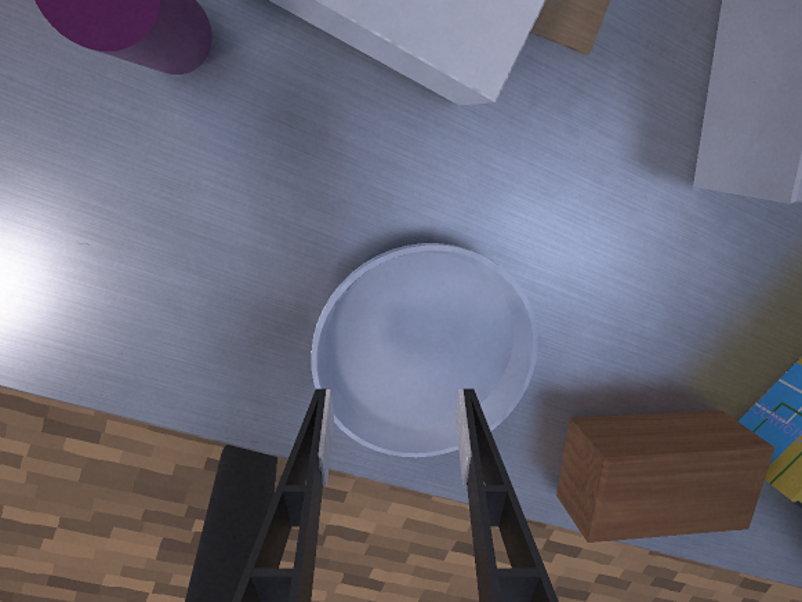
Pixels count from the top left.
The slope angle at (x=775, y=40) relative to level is 90°.
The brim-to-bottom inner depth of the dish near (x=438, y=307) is 1 centimeter.
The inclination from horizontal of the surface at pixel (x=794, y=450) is 90°.
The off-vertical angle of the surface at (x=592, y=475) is 0°.
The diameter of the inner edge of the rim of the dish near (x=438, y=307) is 7 centimeters.
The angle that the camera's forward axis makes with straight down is 21°.
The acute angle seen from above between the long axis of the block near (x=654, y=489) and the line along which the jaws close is 2°.
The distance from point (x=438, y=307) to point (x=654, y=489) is 10 centimeters.
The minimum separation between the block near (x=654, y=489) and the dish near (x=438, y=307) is 3 centimeters.
